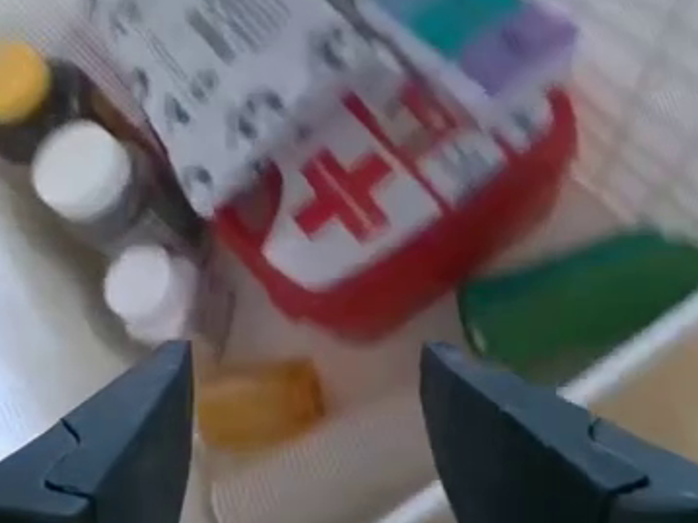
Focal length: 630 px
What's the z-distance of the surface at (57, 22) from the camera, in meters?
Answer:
0.344 meters, roughly.
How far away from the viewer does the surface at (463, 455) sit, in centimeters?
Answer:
Its depth is about 9.2 centimeters.
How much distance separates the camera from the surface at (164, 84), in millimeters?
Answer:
310 millimeters from the camera.
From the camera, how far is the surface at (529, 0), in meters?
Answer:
It's 0.295 meters away.
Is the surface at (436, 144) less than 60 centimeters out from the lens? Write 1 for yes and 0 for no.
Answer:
1
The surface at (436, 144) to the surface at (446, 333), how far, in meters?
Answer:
Approximately 0.100 meters.
